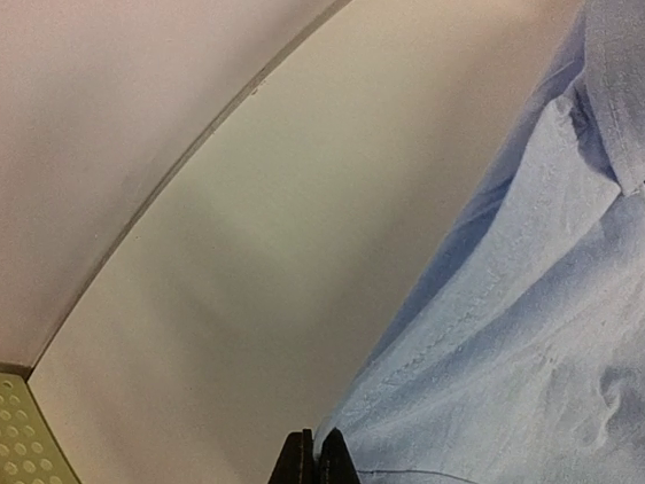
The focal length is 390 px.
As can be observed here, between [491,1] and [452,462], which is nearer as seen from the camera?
[452,462]

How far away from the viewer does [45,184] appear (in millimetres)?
201

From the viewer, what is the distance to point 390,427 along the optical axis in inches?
6.03

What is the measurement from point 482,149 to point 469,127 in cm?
1.6

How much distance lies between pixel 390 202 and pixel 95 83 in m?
0.184

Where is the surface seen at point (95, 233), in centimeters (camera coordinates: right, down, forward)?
(-16.7, -0.7, 25.6)

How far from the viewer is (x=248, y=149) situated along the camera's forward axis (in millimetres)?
244

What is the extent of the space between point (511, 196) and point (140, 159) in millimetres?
235

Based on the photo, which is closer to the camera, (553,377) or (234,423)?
(553,377)

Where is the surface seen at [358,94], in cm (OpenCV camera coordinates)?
(2.3, -9.2, 23.3)

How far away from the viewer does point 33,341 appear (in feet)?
0.842

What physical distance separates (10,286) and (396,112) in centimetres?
28.6

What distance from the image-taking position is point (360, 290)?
0.196 metres

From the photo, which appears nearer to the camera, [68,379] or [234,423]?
[234,423]

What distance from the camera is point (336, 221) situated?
0.211 meters

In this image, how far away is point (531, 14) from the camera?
0.711 feet

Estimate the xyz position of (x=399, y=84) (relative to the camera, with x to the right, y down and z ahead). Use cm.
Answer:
(4.8, -9.8, 22.7)

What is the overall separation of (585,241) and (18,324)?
0.379 meters

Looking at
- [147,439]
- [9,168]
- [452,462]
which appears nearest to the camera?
[452,462]

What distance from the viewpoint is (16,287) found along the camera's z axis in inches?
8.69

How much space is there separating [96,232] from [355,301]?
7.70 inches

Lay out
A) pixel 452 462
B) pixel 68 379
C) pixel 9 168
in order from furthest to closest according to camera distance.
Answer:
pixel 68 379 → pixel 9 168 → pixel 452 462

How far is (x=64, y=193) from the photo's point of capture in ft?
0.710
